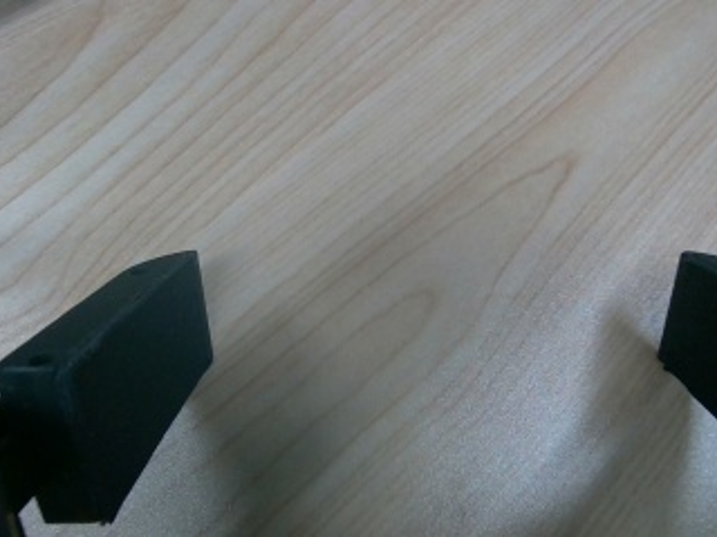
Say the depth of pixel (84, 21). Write numbers in words.
Seventeen centimetres.
the depth at pixel (650, 202)? Write numbers in words.
Thirteen centimetres.
how far away is pixel (70, 280) from pixel (650, 202)
Write numbers in words.
Fifteen centimetres.
What's the distance from my viewpoint to pixel (610, 211)? Write numbers in words.
Thirteen centimetres.
Does the gap between the lens and pixel (151, 227) exceed 30 centimetres? (yes/no)
No.
What is the distance between the camera and pixel (384, 159)? Write numbers in words.
Fourteen centimetres.
